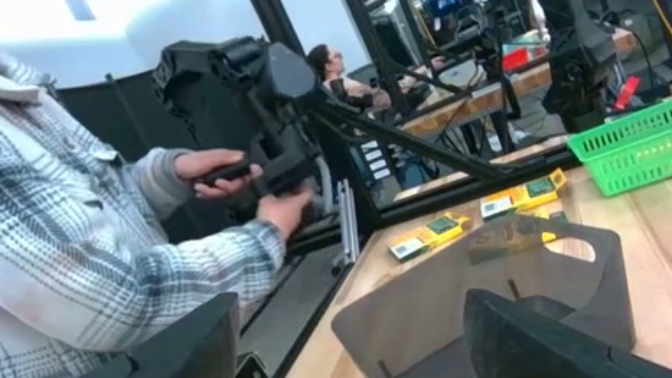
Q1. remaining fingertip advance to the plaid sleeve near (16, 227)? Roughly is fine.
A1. 0.29 m

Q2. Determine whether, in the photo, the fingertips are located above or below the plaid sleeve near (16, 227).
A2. below

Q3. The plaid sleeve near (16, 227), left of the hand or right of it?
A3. left

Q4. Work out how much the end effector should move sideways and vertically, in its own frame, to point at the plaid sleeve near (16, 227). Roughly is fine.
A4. left 0.28 m; down 0.08 m

